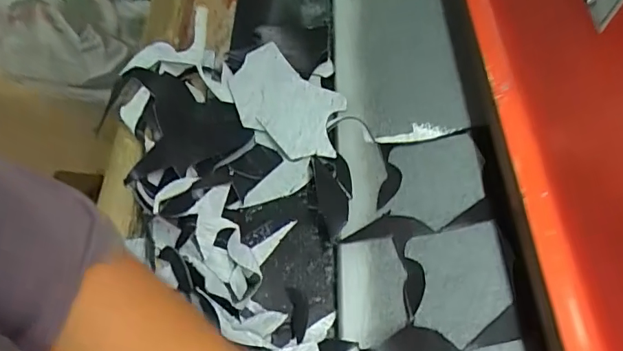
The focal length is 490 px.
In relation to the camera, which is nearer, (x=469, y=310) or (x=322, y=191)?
(x=469, y=310)

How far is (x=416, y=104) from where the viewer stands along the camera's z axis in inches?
42.49

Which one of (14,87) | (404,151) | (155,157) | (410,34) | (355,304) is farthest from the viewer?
(14,87)

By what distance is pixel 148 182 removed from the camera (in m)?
0.47

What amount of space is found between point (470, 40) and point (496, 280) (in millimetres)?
528

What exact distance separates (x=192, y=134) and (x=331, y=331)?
0.798 feet

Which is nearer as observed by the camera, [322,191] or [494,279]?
[494,279]

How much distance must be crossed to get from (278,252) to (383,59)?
1.791ft

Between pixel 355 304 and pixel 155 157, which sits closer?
pixel 355 304

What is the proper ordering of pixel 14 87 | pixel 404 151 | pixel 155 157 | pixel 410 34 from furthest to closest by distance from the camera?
pixel 14 87, pixel 410 34, pixel 404 151, pixel 155 157

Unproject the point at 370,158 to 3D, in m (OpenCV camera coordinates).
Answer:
(0.064, -0.018, 0.526)

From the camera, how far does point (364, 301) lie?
443 mm

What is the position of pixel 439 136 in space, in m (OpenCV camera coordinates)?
(0.145, -0.044, 0.552)

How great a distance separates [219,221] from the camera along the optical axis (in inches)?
18.84

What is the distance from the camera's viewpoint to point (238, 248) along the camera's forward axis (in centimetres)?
45.7

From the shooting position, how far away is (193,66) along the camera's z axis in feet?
1.78

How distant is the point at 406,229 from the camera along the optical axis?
1.589 feet

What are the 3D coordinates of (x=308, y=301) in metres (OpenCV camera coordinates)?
(-0.003, 0.123, 0.474)

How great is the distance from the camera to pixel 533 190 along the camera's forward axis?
437 mm

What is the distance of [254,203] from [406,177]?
16.4 cm

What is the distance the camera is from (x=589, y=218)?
430 mm

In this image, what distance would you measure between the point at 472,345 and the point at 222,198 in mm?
275

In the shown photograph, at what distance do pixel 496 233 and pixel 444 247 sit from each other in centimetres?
6.1
